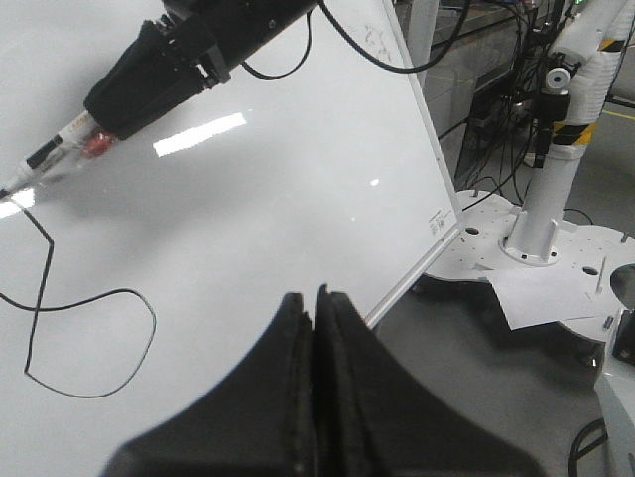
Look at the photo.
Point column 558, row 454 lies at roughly 1.350 metres from the camera.
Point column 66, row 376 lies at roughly 0.353 metres from the camera.
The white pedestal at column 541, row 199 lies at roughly 1.706 metres from the camera.
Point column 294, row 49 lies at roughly 0.570 metres from the camera.
